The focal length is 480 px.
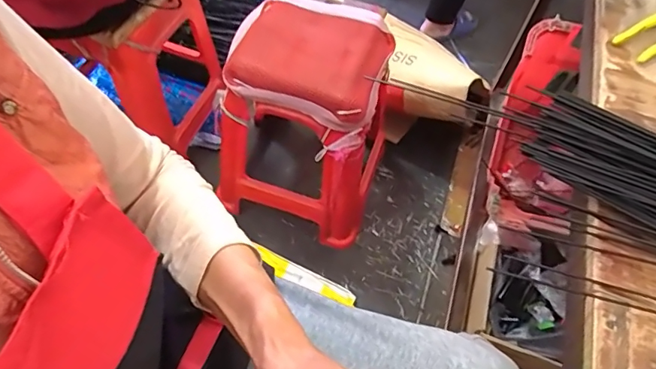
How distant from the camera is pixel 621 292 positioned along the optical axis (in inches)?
16.38

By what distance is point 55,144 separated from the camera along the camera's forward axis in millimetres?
249

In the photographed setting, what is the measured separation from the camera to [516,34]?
1.63m

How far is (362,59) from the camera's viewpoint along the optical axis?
3.048ft

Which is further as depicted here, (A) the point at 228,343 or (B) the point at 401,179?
(B) the point at 401,179

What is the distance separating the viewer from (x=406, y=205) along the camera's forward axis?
4.288ft

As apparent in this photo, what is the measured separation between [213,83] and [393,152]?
0.55 meters

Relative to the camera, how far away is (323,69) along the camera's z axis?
914 millimetres

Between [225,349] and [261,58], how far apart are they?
61.1 centimetres

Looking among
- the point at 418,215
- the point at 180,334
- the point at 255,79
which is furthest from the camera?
the point at 418,215

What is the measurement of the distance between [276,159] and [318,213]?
0.973ft

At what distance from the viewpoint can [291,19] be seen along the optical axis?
982mm

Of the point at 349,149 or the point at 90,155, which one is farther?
the point at 349,149

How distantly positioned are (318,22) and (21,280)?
86.2 cm

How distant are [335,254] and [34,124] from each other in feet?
3.37

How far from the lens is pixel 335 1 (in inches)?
40.17

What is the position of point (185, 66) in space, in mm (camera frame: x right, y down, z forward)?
(-479, -398, 1594)

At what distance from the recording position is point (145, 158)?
1.278ft

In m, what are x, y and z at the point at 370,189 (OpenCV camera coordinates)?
(0.119, 0.015, 1.324)

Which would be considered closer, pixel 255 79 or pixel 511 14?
pixel 255 79

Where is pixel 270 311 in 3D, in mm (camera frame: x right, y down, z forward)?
(-37, 81, 304)

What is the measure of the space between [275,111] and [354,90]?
0.17m

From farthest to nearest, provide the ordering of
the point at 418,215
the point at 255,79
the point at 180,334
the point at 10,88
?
the point at 418,215 > the point at 255,79 > the point at 180,334 > the point at 10,88
